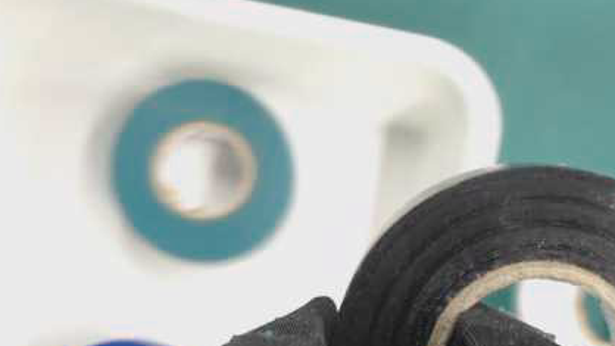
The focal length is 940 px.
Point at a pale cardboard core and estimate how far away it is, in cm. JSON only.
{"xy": [205, 168], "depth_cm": 37.6}
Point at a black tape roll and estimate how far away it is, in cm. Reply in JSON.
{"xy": [502, 220], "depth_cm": 14.0}
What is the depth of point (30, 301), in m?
0.370
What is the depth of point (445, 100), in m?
0.351
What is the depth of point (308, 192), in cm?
37.8
